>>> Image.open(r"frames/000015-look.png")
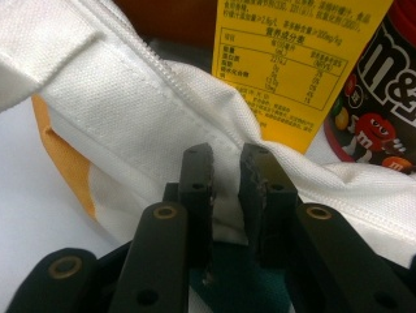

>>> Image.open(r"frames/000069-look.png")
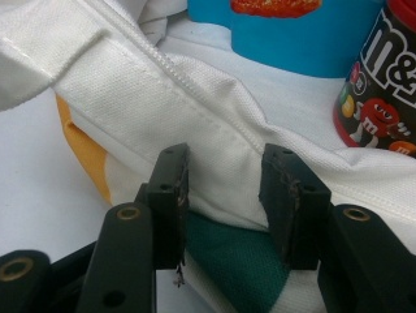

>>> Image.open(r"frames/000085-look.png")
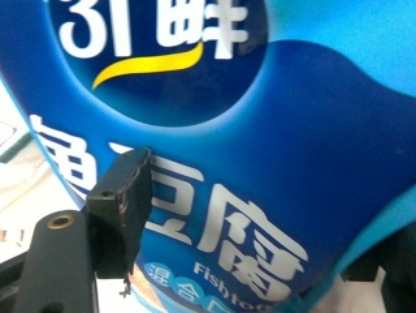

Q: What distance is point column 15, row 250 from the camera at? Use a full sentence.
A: The distance between the lens and point column 15, row 250 is 0.19 metres.
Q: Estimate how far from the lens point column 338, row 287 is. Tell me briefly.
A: Point column 338, row 287 sits 0.17 metres from the camera.
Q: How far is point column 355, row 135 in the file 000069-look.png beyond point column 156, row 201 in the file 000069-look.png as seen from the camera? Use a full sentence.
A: Point column 355, row 135 in the file 000069-look.png is more remote from the camera than point column 156, row 201 in the file 000069-look.png by 0.06 metres.
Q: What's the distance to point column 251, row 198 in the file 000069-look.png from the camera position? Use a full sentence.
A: The picture puts point column 251, row 198 in the file 000069-look.png at a depth of 0.10 metres.
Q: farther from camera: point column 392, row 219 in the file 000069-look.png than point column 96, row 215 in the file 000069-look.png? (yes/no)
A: No
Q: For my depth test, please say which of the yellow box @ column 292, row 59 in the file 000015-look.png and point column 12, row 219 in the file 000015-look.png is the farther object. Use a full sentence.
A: Out of the yellow box @ column 292, row 59 in the file 000015-look.png and point column 12, row 219 in the file 000015-look.png, the one further from the camera is point column 12, row 219 in the file 000015-look.png.
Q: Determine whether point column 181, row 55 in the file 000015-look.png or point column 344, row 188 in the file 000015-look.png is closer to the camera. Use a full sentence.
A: Of point column 181, row 55 in the file 000015-look.png and point column 344, row 188 in the file 000015-look.png, the lower depth value goes to point column 344, row 188 in the file 000015-look.png.
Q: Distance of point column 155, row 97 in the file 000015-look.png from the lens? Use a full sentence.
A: The distance between the lens and point column 155, row 97 in the file 000015-look.png is 0.09 metres.
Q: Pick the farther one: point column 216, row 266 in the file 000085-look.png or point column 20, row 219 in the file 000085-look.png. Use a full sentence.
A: Depth comparison of point column 216, row 266 in the file 000085-look.png and point column 20, row 219 in the file 000085-look.png: the farther is point column 20, row 219 in the file 000085-look.png.
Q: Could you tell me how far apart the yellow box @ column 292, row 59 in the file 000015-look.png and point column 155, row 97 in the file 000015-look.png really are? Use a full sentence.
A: In the real scene, the yellow box @ column 292, row 59 in the file 000015-look.png and point column 155, row 97 in the file 000015-look.png are separated by 0.04 metres, point to point.
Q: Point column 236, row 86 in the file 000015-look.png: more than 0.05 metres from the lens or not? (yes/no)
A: Yes
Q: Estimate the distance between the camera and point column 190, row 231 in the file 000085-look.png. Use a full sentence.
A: Point column 190, row 231 in the file 000085-look.png lies at roughly 0.11 metres from the camera.
